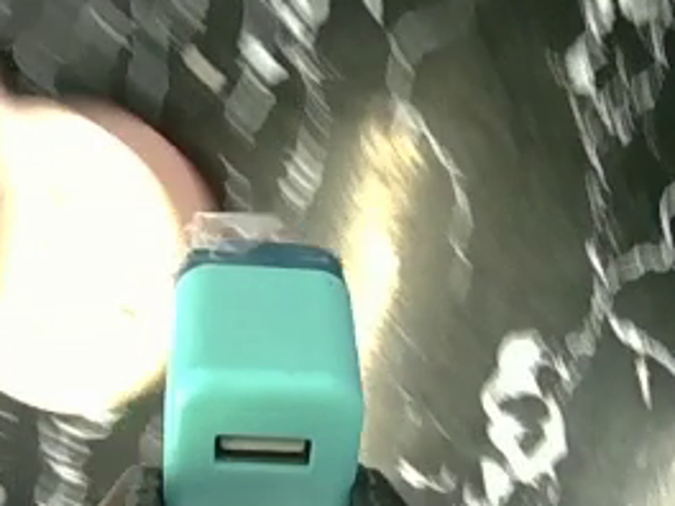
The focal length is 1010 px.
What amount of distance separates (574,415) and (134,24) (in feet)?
0.615

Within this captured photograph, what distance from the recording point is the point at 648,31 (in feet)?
0.924

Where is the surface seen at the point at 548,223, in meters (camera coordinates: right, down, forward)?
(0.060, -0.008, 0.296)

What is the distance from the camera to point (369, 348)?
0.319 meters

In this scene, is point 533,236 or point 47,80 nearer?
point 533,236

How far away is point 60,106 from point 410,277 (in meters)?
0.125

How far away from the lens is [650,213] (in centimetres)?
28.6

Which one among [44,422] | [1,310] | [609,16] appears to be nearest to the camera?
[609,16]

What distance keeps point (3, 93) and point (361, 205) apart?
0.139 meters

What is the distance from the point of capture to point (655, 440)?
292mm

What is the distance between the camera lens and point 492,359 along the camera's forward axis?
1.003 feet

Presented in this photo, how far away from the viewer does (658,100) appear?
0.282 metres

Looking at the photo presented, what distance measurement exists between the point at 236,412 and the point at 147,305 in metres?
0.194

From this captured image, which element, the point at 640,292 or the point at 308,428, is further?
the point at 640,292

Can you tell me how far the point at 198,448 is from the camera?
12.5 centimetres

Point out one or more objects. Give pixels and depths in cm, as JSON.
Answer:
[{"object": "teal two-port USB plug", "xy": [259, 428], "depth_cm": 12.5}]

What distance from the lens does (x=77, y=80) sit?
345 mm

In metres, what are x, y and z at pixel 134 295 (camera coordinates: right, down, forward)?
(-0.064, 0.014, 0.313)
